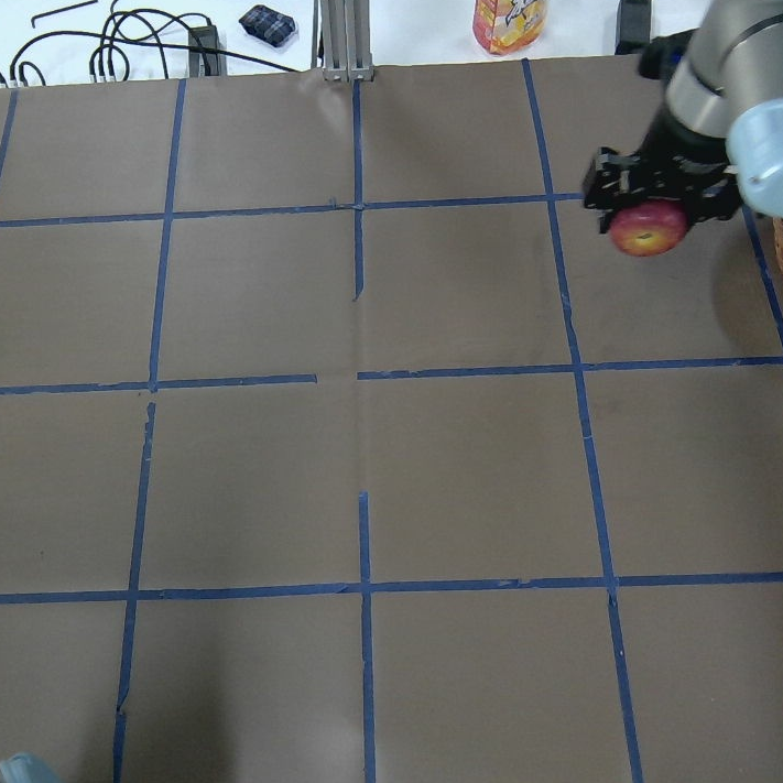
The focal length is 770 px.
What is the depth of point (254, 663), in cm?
76.3
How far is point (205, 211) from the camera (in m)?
0.991
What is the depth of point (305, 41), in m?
1.216
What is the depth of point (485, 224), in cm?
95.4
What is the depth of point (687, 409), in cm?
84.4
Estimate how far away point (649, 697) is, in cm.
72.9
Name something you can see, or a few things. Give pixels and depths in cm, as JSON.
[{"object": "dark blue small pouch", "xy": [273, 26], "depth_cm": 120.6}, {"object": "black allen key", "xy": [83, 4], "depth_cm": 128.4}, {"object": "aluminium frame post", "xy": [346, 17], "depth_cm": 97.6}, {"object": "orange juice bottle", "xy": [502, 22], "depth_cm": 116.6}]
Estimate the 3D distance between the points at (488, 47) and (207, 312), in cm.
61.7
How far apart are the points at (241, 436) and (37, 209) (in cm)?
43.2
